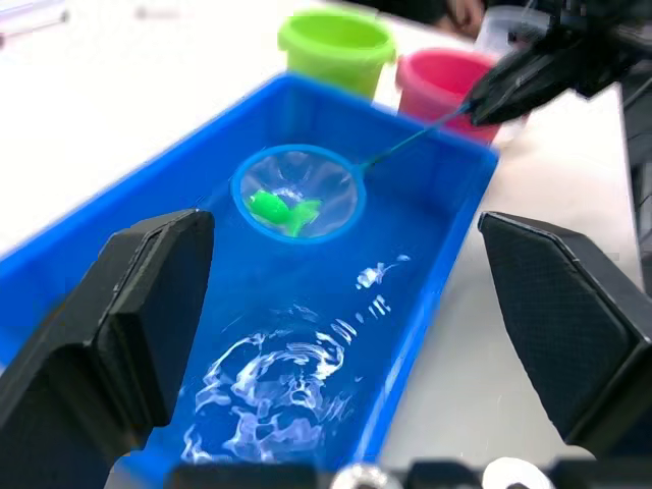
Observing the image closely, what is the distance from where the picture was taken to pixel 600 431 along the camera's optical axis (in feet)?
0.205

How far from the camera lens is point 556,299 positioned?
68 mm

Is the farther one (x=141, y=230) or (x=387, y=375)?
(x=387, y=375)

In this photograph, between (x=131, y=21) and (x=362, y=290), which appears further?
(x=131, y=21)

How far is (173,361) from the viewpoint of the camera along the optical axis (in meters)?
0.070

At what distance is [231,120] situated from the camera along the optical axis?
271 millimetres

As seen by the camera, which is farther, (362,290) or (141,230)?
(362,290)

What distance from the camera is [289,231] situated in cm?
24.7

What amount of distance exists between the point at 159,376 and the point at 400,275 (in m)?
0.209

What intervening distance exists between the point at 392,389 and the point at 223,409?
8.5cm

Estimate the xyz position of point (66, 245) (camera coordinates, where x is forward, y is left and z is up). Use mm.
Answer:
(190, 122, 1)

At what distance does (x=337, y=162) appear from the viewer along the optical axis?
11.13 inches

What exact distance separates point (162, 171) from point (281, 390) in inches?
5.40

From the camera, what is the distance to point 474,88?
0.776 ft

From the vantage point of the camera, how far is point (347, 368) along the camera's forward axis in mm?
214

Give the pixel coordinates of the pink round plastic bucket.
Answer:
(439, 83)

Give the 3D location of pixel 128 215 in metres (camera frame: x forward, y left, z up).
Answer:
(0.219, 0.107, 0.017)

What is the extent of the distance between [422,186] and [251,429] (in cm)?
20.6
